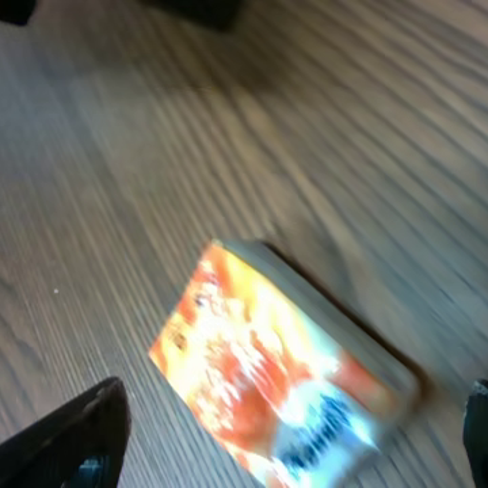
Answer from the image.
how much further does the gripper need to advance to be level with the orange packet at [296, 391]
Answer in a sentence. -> Looking down the gripper's axis, the fingertips are behind the orange packet at [296, 391] by 2.3 cm.
